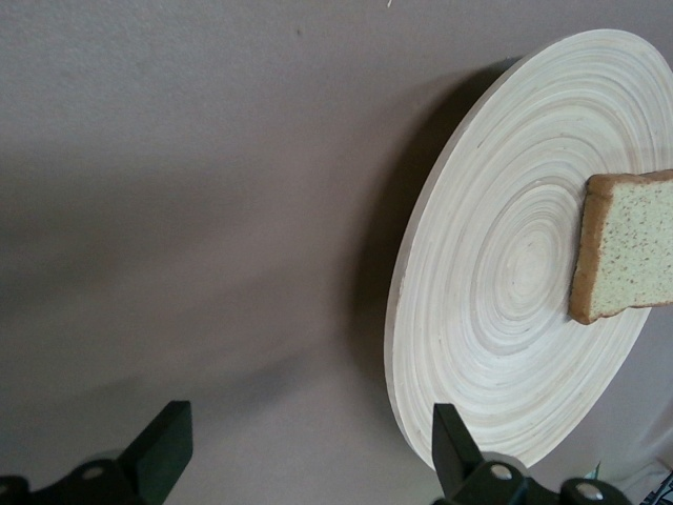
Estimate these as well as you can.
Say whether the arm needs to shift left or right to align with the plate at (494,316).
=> Right
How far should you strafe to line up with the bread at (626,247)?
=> Right by 22.4 centimeters
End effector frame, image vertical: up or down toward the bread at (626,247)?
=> Up
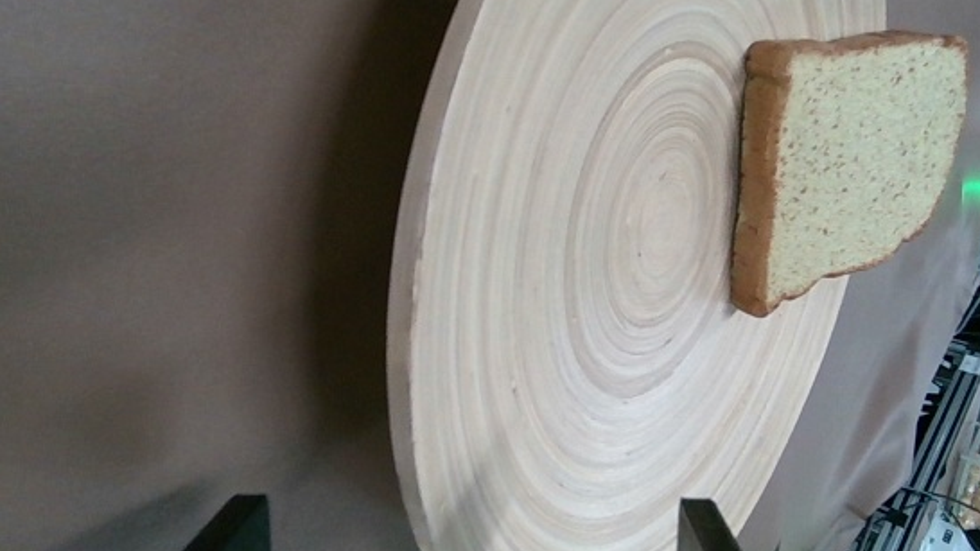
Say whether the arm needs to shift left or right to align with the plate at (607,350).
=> Right
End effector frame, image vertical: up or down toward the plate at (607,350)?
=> Up
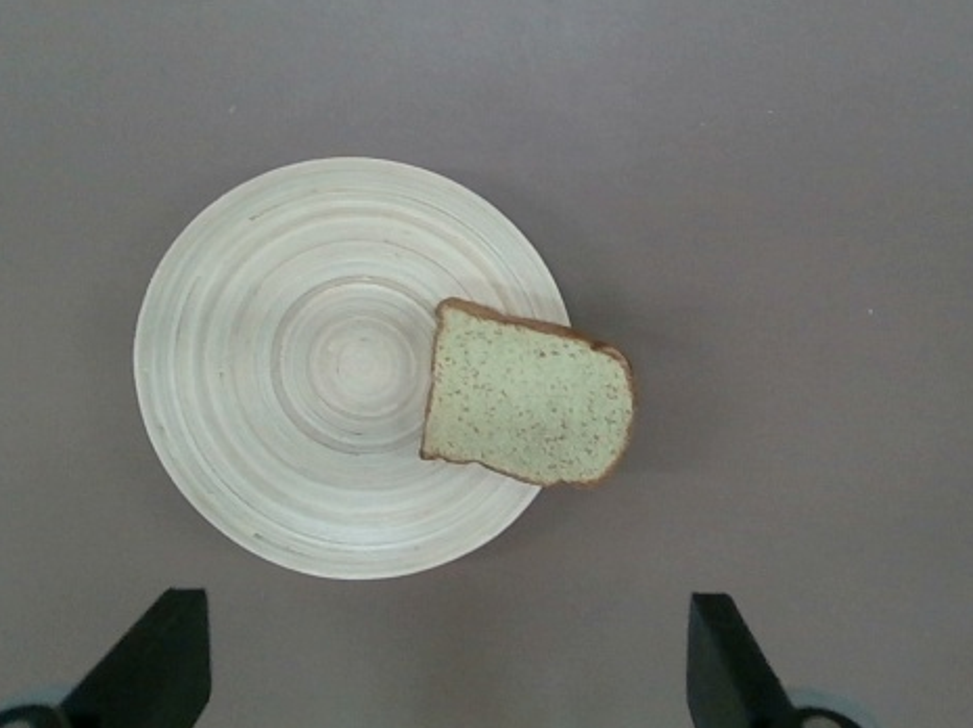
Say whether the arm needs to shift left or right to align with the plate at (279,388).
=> Left
